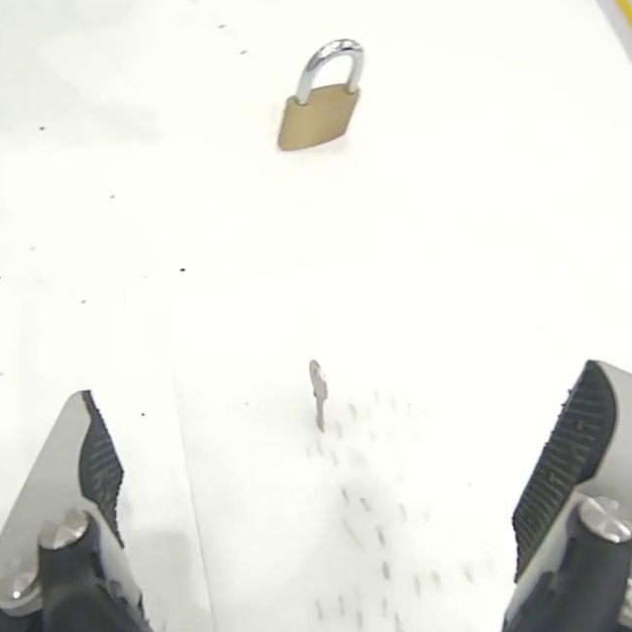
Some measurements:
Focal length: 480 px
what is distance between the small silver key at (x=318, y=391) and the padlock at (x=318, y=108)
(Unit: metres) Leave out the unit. 0.153
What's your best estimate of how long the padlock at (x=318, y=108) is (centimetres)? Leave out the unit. 6.1
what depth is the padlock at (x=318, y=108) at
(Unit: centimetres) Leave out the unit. 25.3
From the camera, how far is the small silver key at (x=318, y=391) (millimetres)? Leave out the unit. 225
